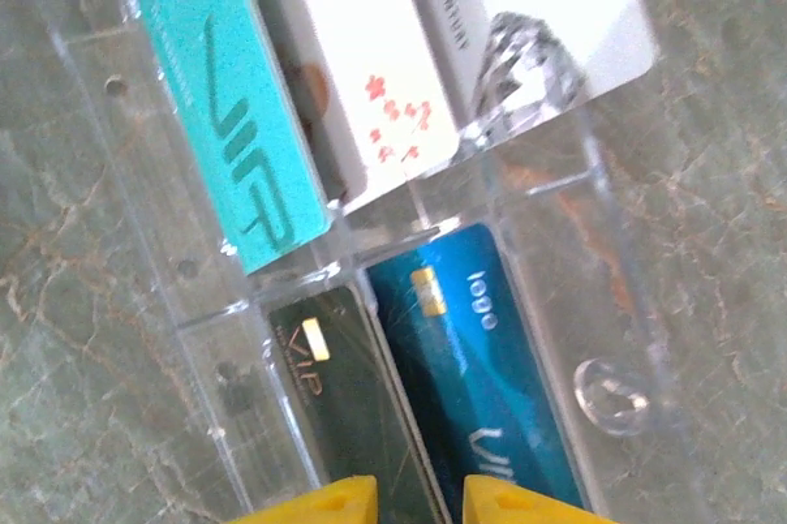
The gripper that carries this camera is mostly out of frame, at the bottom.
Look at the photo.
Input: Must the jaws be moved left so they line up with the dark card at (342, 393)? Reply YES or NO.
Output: YES
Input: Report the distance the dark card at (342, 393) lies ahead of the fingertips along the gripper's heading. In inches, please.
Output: Around 1.4 in to go.
